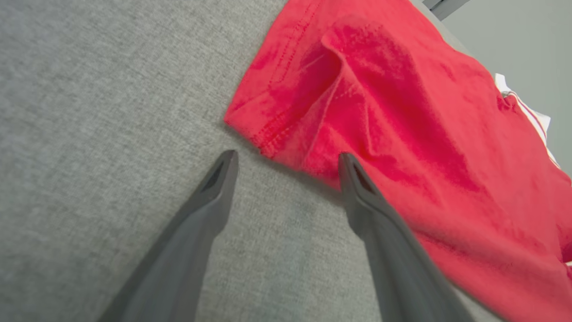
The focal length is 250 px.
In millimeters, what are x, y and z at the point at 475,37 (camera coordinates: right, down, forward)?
(504, -328, 642)

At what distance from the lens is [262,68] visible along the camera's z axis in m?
0.117

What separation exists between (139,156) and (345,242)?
0.093m

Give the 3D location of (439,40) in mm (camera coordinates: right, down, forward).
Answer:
(150, -117, 238)

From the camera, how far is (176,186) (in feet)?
0.293

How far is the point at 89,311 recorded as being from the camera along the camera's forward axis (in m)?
0.072

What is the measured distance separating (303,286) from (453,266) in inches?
3.99

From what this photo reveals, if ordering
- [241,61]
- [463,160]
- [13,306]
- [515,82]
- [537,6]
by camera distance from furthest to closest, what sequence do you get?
[515,82]
[537,6]
[463,160]
[241,61]
[13,306]

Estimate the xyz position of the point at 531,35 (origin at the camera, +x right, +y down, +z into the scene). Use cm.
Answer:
(61.8, -31.4, 59.5)

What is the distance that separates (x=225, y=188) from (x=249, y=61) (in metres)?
0.065

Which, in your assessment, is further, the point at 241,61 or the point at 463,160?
the point at 463,160

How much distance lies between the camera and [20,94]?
0.073 meters

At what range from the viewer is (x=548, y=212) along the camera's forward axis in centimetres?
23.7

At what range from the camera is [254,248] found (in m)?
0.098

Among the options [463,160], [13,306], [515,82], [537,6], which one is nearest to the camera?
[13,306]

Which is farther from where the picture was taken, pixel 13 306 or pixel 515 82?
pixel 515 82

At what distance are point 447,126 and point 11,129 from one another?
199mm

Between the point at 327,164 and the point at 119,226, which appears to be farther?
the point at 327,164

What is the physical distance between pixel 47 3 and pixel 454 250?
0.741 feet

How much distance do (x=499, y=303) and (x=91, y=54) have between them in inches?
10.15

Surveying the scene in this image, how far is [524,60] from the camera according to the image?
649 mm

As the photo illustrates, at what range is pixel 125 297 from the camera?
54 mm

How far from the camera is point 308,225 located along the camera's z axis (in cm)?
11.1
